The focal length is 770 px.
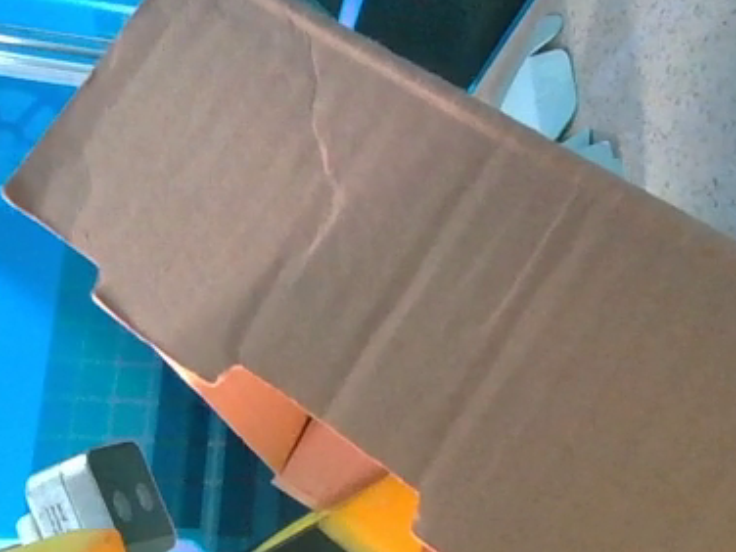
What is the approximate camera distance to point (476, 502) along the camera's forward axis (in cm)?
6.5

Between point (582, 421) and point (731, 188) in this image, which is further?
point (731, 188)

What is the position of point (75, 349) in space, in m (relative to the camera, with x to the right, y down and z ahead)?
(-0.292, 0.073, 0.778)

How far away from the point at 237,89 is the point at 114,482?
21.0cm

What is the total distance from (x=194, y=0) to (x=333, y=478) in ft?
0.646

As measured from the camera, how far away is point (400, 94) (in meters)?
0.071

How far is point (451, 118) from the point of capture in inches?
2.75

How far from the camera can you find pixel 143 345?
79.3 centimetres

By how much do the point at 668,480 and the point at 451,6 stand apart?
29.05 inches

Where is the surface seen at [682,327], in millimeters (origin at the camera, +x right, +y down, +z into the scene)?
(27, 5, 65)

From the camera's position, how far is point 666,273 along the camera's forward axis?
66 mm

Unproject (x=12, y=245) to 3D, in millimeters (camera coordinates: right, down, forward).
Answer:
(-360, -31, 794)

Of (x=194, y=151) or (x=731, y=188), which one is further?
(x=731, y=188)

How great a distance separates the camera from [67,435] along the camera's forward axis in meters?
0.756

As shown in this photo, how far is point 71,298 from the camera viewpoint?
31.17 inches

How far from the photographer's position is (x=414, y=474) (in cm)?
6.7

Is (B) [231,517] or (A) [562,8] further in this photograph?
(B) [231,517]

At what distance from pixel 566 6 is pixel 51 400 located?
23.46 inches

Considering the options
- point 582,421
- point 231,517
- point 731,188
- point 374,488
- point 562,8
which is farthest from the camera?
point 231,517

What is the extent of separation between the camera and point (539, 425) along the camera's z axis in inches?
2.57

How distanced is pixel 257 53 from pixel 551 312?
0.037 m

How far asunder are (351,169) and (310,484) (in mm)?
197

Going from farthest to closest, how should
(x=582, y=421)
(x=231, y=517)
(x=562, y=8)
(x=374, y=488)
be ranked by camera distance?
1. (x=231, y=517)
2. (x=562, y=8)
3. (x=374, y=488)
4. (x=582, y=421)
